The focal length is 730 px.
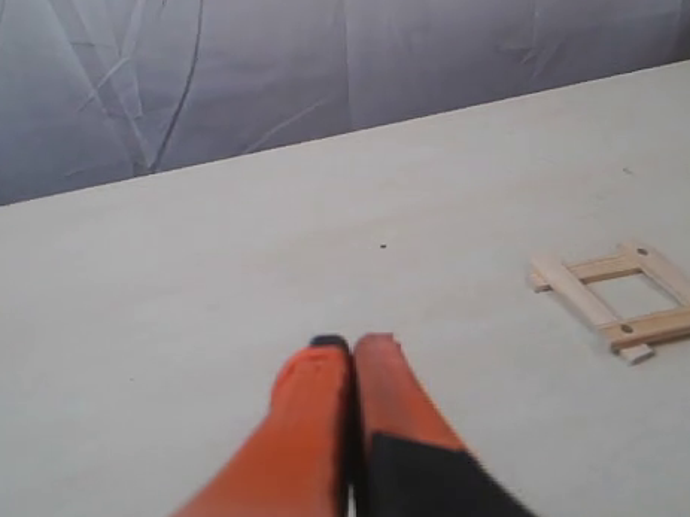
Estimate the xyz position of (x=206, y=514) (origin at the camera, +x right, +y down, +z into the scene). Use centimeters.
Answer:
(-1.3, 2.4, 7.1)

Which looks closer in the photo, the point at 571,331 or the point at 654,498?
the point at 654,498

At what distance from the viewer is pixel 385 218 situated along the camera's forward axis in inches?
25.27

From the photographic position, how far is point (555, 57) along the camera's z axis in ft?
3.14

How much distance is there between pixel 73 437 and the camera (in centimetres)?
46.2

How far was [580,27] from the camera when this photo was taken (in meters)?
0.94

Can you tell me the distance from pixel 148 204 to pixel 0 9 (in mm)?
245

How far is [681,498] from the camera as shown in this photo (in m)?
0.43

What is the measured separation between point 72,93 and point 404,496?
774 mm

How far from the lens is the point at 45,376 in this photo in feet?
1.64

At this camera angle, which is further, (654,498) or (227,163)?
(227,163)

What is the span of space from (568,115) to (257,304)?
1.446 ft

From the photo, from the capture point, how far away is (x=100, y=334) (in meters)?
0.53

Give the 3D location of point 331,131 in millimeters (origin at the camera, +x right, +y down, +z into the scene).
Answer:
(-17, -159, 909)

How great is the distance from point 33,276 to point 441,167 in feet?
1.23

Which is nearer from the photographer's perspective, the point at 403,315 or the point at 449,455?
the point at 449,455

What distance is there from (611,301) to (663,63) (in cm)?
62.9

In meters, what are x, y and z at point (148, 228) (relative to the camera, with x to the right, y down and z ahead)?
(-0.169, -0.026, 0.631)

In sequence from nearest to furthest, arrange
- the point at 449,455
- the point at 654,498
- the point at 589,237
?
1. the point at 449,455
2. the point at 654,498
3. the point at 589,237

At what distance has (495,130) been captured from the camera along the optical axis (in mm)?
770

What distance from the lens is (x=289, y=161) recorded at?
717 mm

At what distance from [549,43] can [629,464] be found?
25.31 inches

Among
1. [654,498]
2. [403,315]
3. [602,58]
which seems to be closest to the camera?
[654,498]
